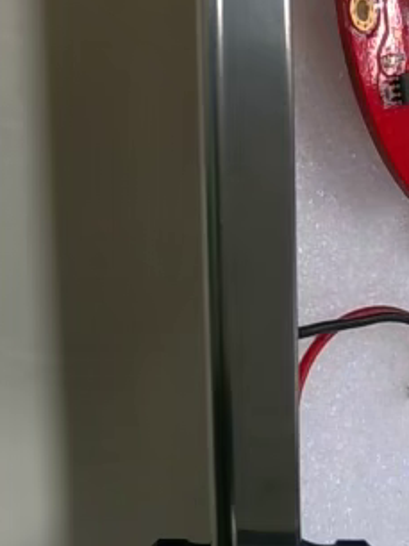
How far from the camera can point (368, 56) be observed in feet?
0.47

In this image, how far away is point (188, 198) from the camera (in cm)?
13.4

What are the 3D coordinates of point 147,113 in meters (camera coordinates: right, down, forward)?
(-0.010, -0.029, 0.128)

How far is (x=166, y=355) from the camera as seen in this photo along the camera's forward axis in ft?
0.45

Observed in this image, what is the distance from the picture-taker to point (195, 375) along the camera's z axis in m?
0.14

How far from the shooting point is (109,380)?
0.13m

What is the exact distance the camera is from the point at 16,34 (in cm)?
11.5

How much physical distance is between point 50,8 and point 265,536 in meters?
0.09

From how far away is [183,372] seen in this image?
0.14 m

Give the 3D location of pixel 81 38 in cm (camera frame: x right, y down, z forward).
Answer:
(-2.1, -4.0, 12.0)

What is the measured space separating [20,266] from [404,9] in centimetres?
9.6

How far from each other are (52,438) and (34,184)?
0.04 metres

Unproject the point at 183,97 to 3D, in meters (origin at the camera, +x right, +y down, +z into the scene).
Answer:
(-0.004, -0.033, 0.130)

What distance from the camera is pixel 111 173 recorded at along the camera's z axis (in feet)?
0.41

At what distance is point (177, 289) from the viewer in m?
0.14
